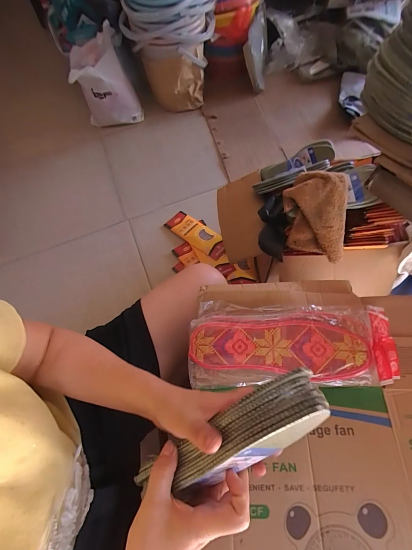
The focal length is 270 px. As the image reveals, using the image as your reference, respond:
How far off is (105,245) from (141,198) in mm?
317

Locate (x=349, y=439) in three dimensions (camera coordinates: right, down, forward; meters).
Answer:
(0.195, 0.223, 0.361)

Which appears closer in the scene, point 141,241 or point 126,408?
point 126,408

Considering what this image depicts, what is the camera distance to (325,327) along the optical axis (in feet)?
1.294

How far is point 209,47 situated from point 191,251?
1.050 meters

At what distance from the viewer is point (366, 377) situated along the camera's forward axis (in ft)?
1.222

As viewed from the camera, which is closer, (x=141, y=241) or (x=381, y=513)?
(x=381, y=513)

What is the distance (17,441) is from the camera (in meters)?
0.236

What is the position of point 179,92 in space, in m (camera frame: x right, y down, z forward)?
(-0.130, -0.897, 1.304)

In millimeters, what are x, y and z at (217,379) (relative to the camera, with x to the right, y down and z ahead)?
(17, 153, 386)

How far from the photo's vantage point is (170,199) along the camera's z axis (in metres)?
1.241

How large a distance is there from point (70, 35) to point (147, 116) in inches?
17.66

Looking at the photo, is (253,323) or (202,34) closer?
(253,323)

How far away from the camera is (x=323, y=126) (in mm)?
1350

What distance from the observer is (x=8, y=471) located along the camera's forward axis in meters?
0.231

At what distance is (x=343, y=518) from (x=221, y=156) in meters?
1.304

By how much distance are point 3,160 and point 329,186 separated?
156.6 centimetres

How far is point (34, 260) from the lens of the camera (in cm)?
108.0

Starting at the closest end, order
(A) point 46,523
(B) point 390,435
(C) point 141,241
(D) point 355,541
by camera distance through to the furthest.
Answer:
(A) point 46,523, (D) point 355,541, (B) point 390,435, (C) point 141,241

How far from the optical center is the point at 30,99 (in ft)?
4.300

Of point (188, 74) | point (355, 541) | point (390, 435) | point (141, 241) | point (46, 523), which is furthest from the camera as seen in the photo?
point (188, 74)

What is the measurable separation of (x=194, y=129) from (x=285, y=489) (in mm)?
1486

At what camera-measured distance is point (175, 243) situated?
1.084 metres
